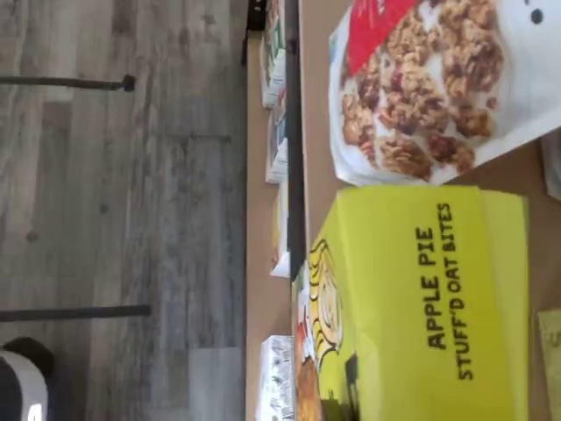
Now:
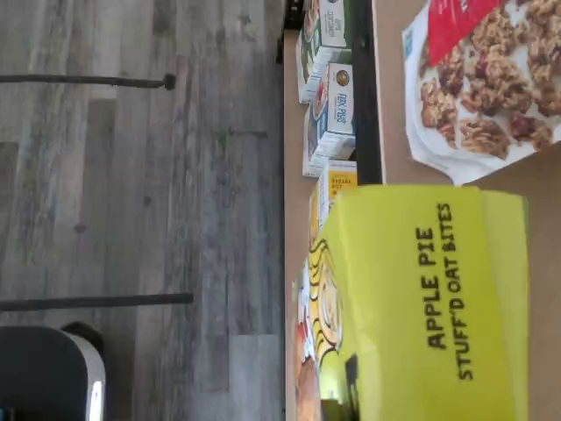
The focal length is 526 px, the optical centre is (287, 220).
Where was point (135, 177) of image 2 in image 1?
[91, 183]
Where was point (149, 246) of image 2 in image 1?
[105, 256]
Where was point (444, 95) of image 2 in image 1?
[363, 109]
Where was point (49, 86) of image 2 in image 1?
[2, 88]
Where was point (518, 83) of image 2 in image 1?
[433, 98]
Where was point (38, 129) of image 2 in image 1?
out of view
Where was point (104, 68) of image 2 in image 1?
[60, 70]
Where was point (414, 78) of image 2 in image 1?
[336, 88]
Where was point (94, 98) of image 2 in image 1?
[48, 100]
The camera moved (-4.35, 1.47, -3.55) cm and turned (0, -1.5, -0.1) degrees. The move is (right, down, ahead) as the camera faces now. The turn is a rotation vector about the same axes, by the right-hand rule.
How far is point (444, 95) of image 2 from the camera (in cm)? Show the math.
Match in image 1: (363, 109)
Lens distortion: small
Corrected for the turn = (363, 109) rotated by (0, 1.5, 0.1) degrees = (377, 109)
Shift in x = 377 − 444 = -67 px
Pixels from centre = 377 − 287 = 90 px
Depth = (focal length × move right − pixels from centre × move ahead) ÷ shift = (526 × (-4.35) − 90 × (-3.55)) ÷ (-67) = (-2288.1 − (-319.5)) ÷ (-67) = -1968.6 ÷ (-67) = 29.4 cm
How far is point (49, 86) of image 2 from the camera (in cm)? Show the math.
Match in image 1: (2, 88)
Lens distortion: small
Corrected for the turn = (2, 88) rotated by (0, 1.5, 0.1) degrees = (20, 89)
Shift in x = 20 − 49 = -29 px
Pixels from centre = 20 − 287 = -267 px
Depth = (focal length × move right − pixels from centre × move ahead) ÷ shift = (526 × (-4.35) − (-267) × (-3.55)) ÷ (-29) = (-2288.1 − 947.85) ÷ (-29) = -3235.95 ÷ (-29) = 111.6 cm
